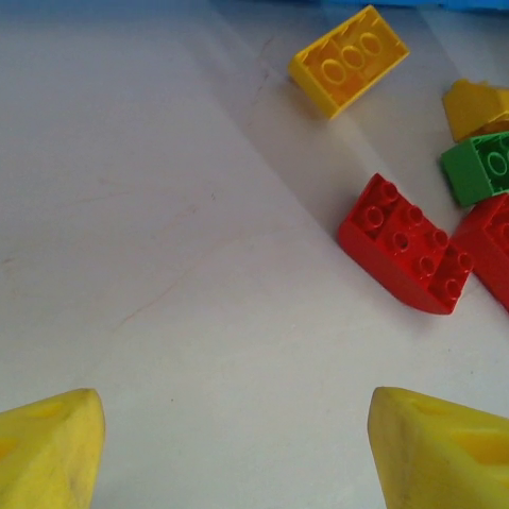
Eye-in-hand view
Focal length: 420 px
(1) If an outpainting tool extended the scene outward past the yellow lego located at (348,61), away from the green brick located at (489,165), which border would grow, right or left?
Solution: left
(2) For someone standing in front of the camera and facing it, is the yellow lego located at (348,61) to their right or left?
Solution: left
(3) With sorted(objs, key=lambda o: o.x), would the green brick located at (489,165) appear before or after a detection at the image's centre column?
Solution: after
